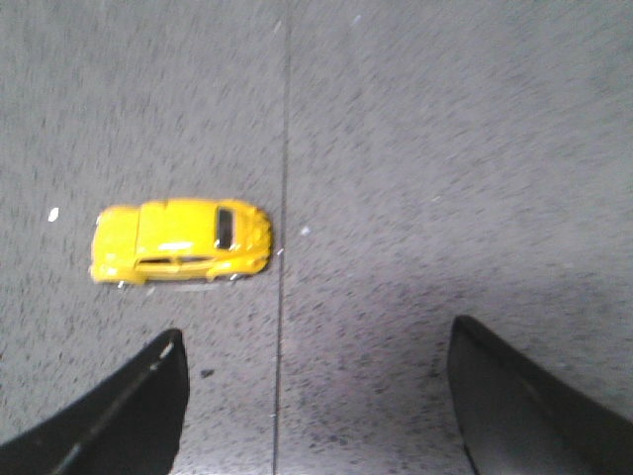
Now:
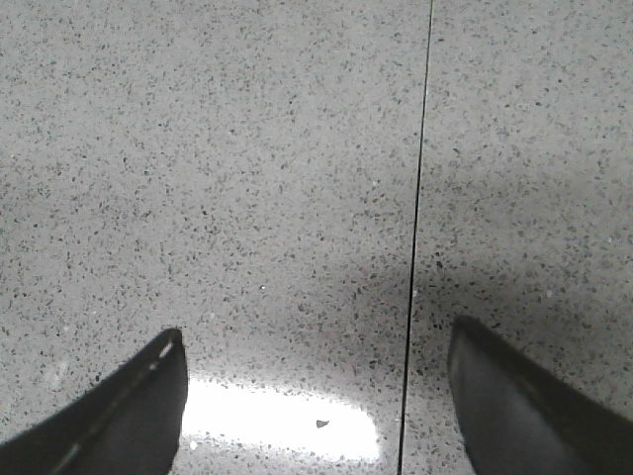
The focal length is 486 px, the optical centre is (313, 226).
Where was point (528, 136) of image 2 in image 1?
[369, 127]
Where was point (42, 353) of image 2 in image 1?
out of view
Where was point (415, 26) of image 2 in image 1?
[280, 55]
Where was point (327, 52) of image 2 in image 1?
[211, 78]
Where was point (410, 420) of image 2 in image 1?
[283, 360]
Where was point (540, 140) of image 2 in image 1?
[378, 129]
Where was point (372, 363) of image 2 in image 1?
[249, 316]
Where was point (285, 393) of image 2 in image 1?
hidden
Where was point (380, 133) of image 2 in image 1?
[254, 134]
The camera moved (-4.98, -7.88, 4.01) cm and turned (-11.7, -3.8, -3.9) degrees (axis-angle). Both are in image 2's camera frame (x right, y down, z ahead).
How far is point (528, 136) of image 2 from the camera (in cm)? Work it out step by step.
Match in image 1: (369, 127)
Lens distortion: small
With the camera's turn undone = (369, 127) rotated by (11.7, 3.8, 3.9) degrees = (418, 22)
Parallax in y = 22 - 136 = -114 px
Pixels from centre = 22 - 226 = -204 px
Depth = (focal length × move down - pixels from centre × move ahead) / parallax = (486 × (-7.88) - (-204) × 4.01) / (-114) = (-3829.68 - (-818.04)) / (-114) = -3011.64 / (-114) = 26.4 cm
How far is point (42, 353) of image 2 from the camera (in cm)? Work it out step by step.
Match in image 1: out of view, so can't triangulate
Depth by eye ≈ 27.7 cm
